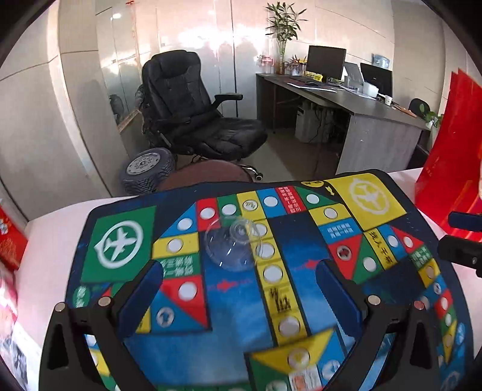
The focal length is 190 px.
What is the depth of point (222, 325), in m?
0.15
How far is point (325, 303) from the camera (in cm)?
15.5
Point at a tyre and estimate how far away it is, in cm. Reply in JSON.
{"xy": [148, 173], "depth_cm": 81.3}
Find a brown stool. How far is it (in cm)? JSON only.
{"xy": [208, 174], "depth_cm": 59.1}
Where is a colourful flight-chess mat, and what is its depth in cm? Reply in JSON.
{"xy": [301, 259], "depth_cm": 19.4}
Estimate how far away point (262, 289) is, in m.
0.17
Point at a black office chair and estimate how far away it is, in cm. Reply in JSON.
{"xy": [193, 111], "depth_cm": 126.1}
